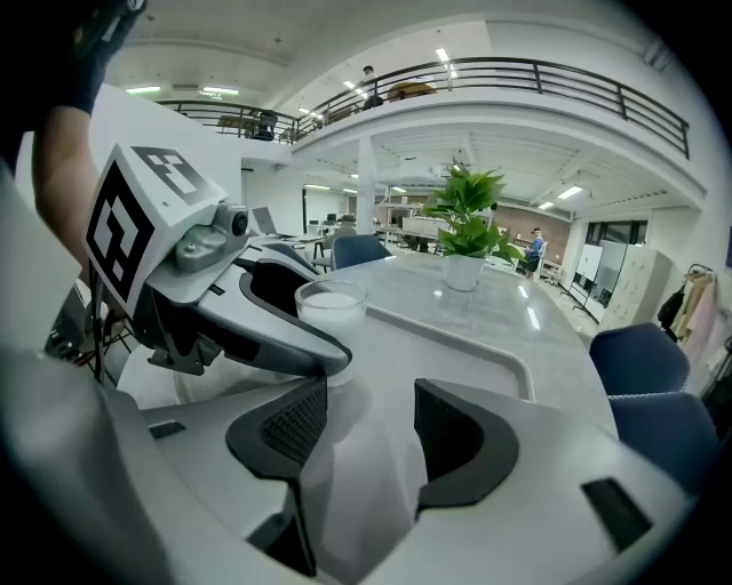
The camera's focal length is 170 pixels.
which one is more distant the spot at [276, 377] or the spot at [375, 454] The spot at [276, 377]
which one is more distant the spot at [384, 387] or the spot at [471, 365] The spot at [471, 365]
which one is more distant the spot at [514, 368] or the spot at [364, 261] The spot at [364, 261]
The spot at [375, 454] from the spot at [471, 365], distance? Roughly is fine. 15cm
